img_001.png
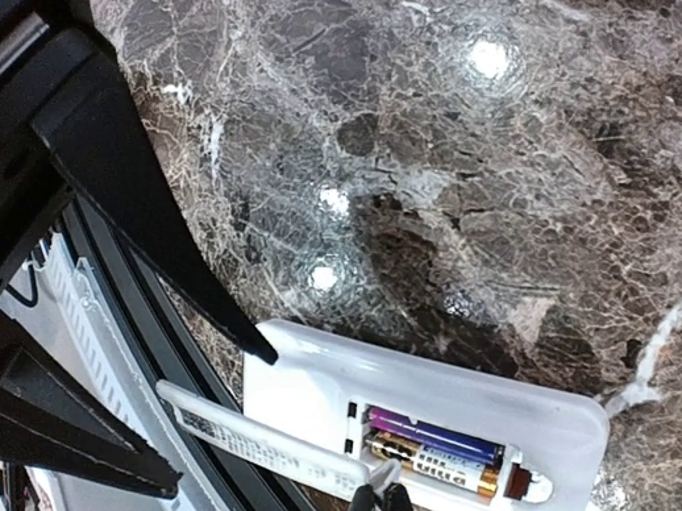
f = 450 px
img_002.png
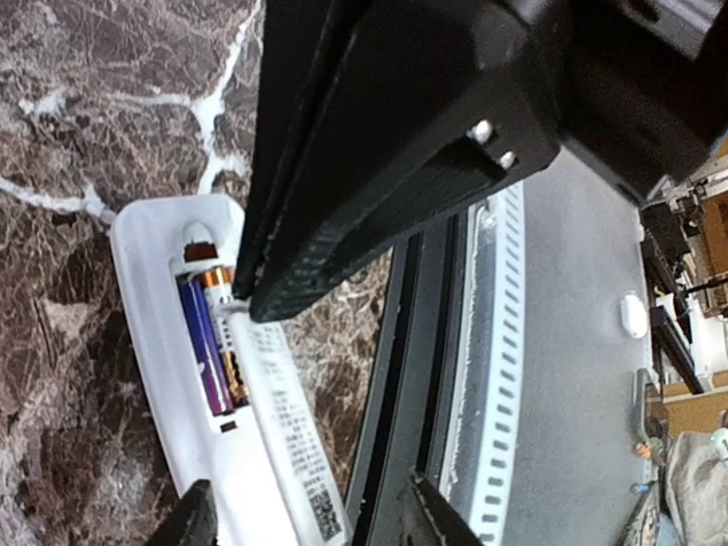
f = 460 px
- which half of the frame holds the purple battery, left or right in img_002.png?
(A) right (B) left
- B
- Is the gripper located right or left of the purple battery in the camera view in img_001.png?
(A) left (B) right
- A
